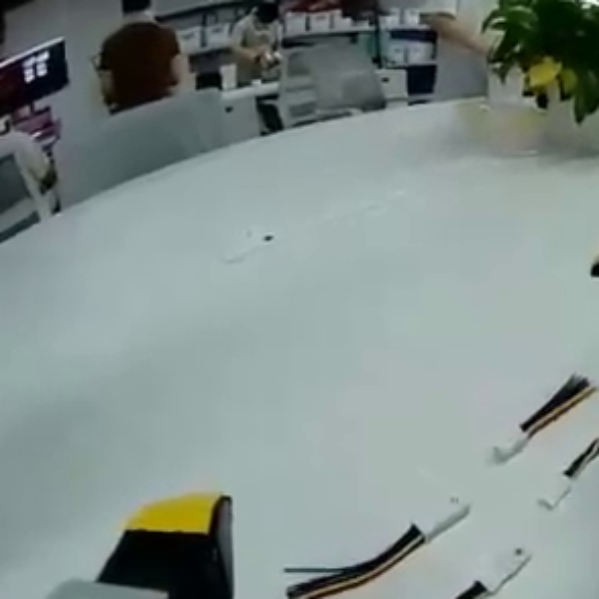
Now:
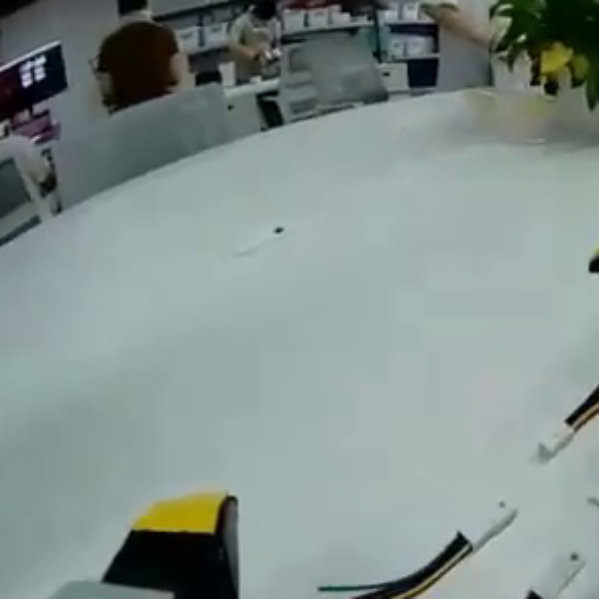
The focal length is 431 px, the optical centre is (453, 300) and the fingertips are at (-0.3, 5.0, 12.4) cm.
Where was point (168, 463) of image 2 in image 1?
[158, 457]
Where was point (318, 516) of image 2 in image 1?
[291, 504]
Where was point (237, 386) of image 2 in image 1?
[227, 384]
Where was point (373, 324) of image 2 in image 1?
[356, 329]
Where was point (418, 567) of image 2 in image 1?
[375, 554]
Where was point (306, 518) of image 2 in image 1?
[280, 506]
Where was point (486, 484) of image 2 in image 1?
[442, 480]
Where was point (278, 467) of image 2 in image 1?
[259, 459]
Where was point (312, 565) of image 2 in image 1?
[282, 548]
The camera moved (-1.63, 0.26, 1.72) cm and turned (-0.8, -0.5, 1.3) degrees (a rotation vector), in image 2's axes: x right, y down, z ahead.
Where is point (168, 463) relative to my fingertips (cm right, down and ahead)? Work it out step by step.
In image 1: (158, 457)
Lens distortion: too large to triangulate
Estimated depth ≈ 18.5 cm
Right of the camera ≈ -15.6 cm
Down from the camera ≈ 8.9 cm
From the fingertips = (right, down, depth) - fingertips = (-15.6, 8.9, 18.5) - (-0.3, 5.0, 12.4) = (-15.3, 3.9, 6.1) cm
Between the fingers? no
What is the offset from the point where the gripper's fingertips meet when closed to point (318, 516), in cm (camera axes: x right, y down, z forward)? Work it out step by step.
In image 1: (291, 504)
Lens distortion: too large to triangulate
Estimated depth ≈ 17.0 cm
Right of the camera ≈ -6.1 cm
Down from the camera ≈ 9.8 cm
From the fingertips = (right, down, depth) - fingertips = (-6.1, 9.8, 17.0) - (-0.3, 5.0, 12.4) = (-5.8, 4.8, 4.6) cm
Between the fingers? no
